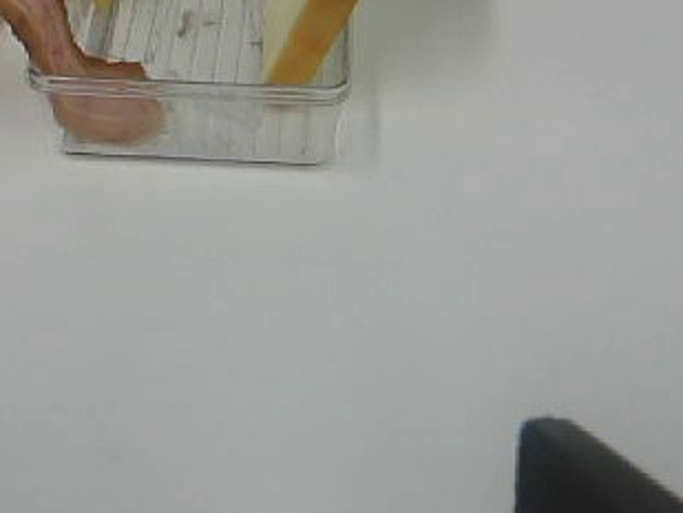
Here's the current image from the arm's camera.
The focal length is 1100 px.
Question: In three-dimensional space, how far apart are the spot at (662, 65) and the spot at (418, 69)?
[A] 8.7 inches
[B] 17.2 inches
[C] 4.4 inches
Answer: C

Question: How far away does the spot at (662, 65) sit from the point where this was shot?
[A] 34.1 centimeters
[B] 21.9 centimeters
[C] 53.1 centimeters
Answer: C

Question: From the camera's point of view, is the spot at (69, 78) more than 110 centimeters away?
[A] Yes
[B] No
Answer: B

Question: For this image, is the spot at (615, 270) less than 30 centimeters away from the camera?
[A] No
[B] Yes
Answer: A

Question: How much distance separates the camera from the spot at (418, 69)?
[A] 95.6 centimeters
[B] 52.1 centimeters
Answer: B

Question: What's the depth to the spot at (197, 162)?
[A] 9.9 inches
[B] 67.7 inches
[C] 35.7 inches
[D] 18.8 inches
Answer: D

